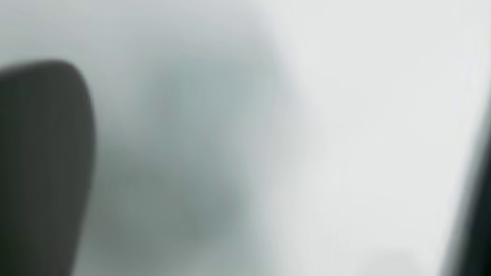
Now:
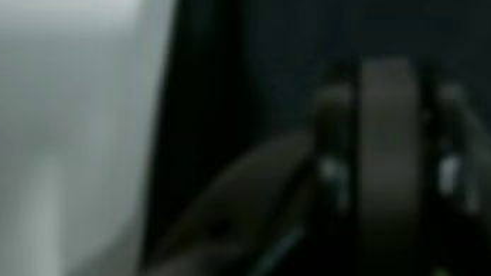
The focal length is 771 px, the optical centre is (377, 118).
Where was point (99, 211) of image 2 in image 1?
out of view
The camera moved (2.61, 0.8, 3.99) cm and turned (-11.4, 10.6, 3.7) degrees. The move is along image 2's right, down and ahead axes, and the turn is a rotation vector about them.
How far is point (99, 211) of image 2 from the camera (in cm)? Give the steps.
Same point in image 1: out of view, so can't triangulate
Estimated depth ≈ 16.5 cm
